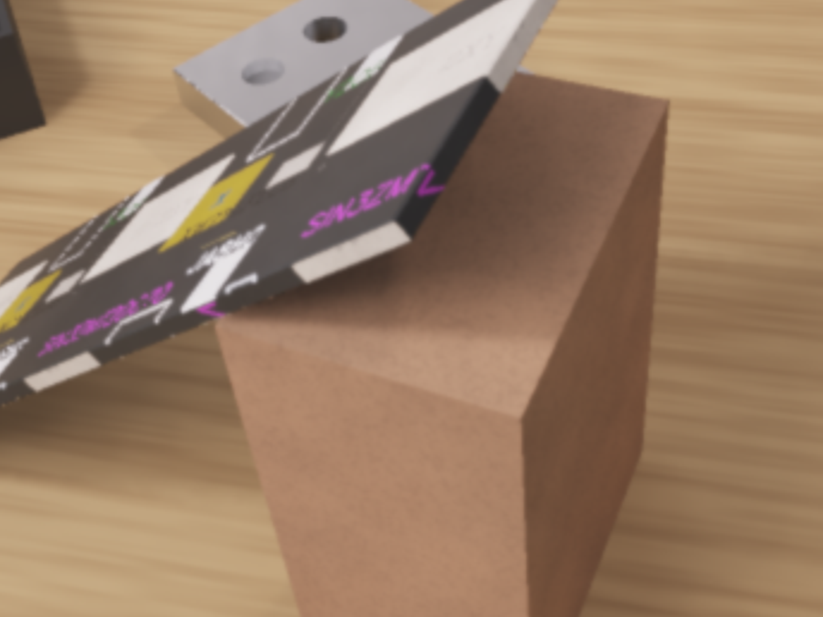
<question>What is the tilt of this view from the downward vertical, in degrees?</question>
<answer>43 deg</answer>
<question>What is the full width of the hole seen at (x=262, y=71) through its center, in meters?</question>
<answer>0.017 m</answer>
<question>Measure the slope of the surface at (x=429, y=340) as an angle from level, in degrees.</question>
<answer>0 deg</answer>
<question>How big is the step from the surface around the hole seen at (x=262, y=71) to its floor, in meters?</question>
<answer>0.006 m</answer>
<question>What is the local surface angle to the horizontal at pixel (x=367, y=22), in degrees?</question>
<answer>0 deg</answer>
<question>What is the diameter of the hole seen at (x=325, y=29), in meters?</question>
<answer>0.018 m</answer>
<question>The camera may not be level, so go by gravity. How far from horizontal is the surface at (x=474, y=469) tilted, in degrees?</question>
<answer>90 deg</answer>
